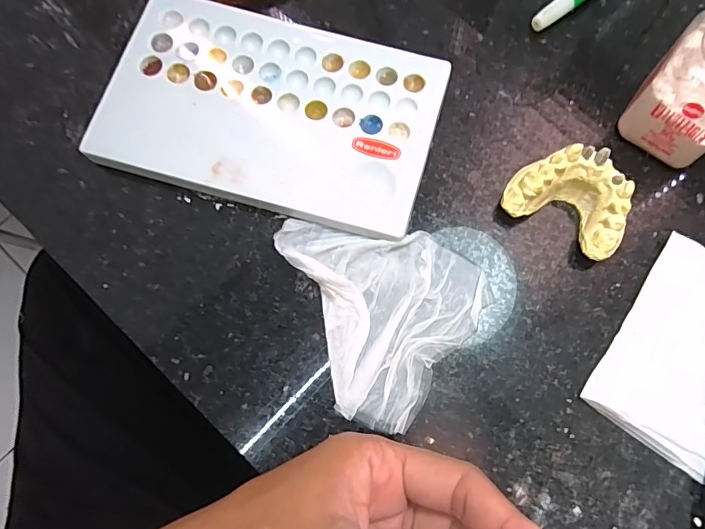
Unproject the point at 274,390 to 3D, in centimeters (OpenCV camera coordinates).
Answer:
(-3.4, 5.6, 20.2)

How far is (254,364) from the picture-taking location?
20.6cm

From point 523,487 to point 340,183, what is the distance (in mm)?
158

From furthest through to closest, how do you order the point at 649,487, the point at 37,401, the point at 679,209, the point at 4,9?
the point at 37,401
the point at 4,9
the point at 679,209
the point at 649,487

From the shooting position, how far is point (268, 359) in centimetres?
20.6

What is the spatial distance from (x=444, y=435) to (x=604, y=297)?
9.8cm

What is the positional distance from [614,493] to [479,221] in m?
0.135

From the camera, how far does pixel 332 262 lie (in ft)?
0.698

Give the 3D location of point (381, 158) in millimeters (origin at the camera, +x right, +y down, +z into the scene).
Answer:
(15, -48, 217)

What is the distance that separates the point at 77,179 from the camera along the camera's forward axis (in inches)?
9.34

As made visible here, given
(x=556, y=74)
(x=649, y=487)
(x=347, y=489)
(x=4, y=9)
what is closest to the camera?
(x=347, y=489)

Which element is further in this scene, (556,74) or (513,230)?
(556,74)

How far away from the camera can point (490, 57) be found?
9.44 inches

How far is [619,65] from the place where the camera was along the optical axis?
23.2cm

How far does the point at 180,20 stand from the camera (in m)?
0.243

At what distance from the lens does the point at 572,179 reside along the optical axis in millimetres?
203

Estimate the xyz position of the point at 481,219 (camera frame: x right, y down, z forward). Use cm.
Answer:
(6.3, -2.1, 21.6)

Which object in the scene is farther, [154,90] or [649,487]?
[154,90]

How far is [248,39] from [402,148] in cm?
9.4

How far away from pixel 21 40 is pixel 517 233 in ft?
0.873

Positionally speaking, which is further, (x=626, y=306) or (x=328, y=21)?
(x=328, y=21)

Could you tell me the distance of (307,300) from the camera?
0.695 ft

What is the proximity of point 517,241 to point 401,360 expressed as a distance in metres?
0.079
